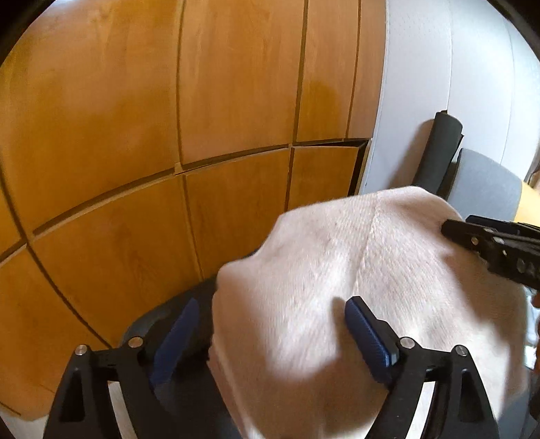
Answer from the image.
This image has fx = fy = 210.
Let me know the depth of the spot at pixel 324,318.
In camera coordinates, the spot at pixel 324,318 has a depth of 10.9 cm.

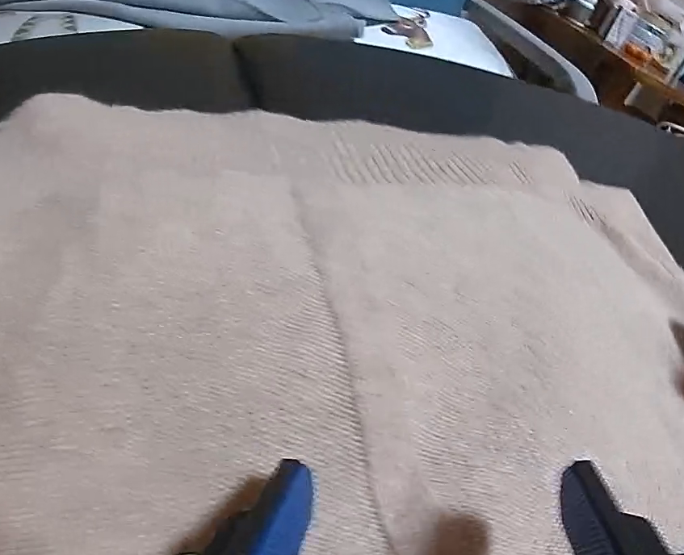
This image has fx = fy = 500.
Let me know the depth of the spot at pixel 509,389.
In camera coordinates, the spot at pixel 509,389 has a depth of 17.4 cm.

